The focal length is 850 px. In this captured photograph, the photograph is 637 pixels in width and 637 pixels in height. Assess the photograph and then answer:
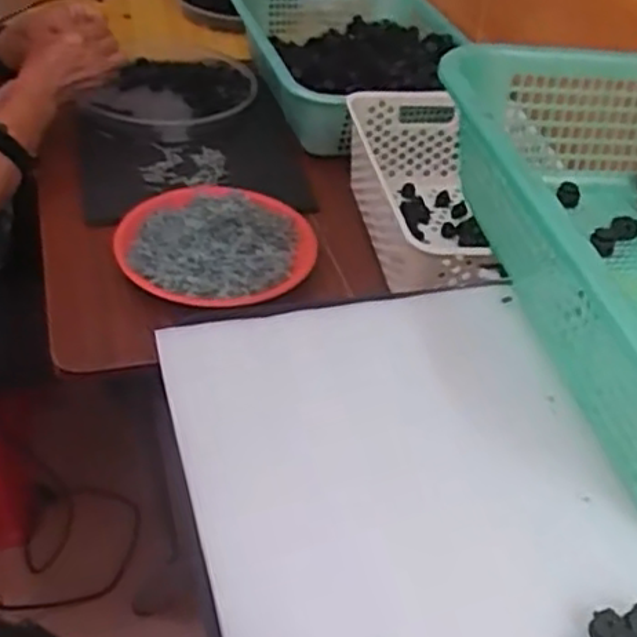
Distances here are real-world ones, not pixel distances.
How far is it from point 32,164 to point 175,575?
0.543 metres

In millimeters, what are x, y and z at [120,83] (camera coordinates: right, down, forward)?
(-257, -307, 1105)

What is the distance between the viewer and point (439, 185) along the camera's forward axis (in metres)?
1.028

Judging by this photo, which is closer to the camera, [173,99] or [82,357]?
[82,357]

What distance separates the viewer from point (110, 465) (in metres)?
1.256

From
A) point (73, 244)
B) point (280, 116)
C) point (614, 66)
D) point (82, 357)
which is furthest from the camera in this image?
point (280, 116)

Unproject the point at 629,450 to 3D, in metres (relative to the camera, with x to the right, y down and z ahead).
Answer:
(0.145, 0.061, 0.394)

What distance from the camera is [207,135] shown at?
3.296ft

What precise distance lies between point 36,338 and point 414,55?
636 millimetres

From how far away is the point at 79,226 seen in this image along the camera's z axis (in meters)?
0.885

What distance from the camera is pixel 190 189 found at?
3.004ft

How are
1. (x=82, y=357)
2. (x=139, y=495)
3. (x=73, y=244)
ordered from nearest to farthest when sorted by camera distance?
(x=82, y=357) → (x=73, y=244) → (x=139, y=495)

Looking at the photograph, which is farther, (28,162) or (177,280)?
(28,162)

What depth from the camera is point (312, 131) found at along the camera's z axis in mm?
1037

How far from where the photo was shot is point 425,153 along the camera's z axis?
3.354ft

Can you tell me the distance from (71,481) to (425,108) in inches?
28.65

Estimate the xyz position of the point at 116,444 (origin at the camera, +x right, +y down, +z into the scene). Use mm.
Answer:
(-284, 176, 1241)

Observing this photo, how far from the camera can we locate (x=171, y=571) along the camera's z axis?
3.678 ft

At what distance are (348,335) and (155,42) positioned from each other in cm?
98.0

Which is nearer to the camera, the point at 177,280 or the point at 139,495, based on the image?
the point at 177,280

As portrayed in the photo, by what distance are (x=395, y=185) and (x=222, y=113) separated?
0.227 m

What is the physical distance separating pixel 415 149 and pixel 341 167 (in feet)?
0.313

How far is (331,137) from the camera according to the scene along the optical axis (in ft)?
3.372
